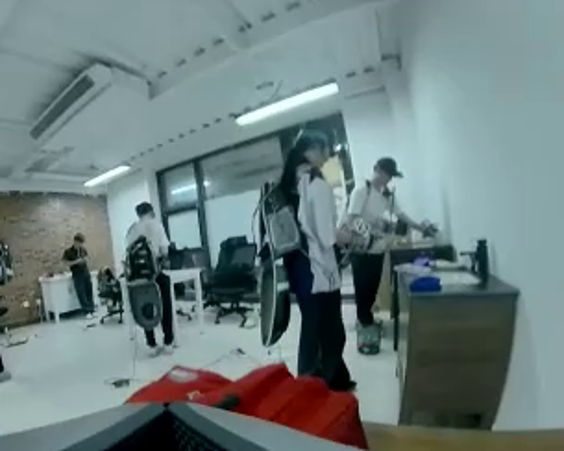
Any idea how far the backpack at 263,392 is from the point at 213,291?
~3.46 metres
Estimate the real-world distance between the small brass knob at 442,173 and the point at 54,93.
This photo doesn't show any small brass knob.
